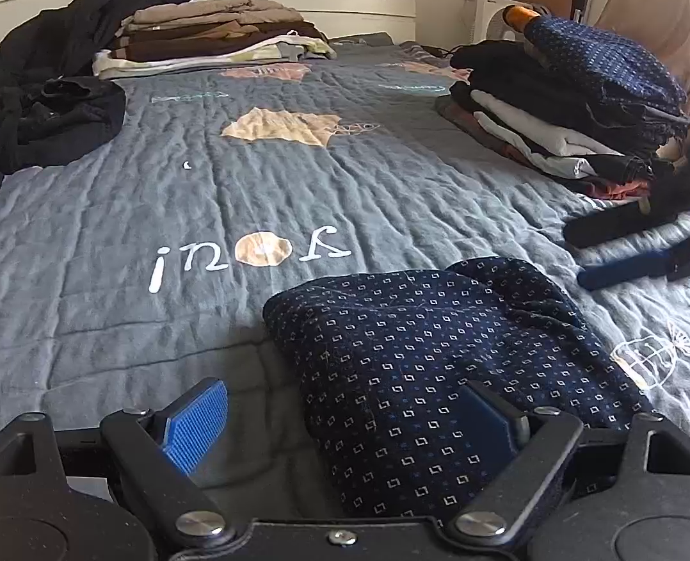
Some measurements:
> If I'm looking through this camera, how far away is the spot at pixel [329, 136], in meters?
It's roughly 0.762 m from the lens.
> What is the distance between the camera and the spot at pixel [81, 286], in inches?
Somewhere near 15.2 in.
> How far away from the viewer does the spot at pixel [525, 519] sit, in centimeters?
Looks like 6.3 cm.
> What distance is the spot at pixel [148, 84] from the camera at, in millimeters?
Around 1052 mm.
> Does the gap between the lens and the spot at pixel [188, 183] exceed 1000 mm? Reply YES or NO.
NO
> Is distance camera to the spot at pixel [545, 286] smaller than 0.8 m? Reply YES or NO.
YES
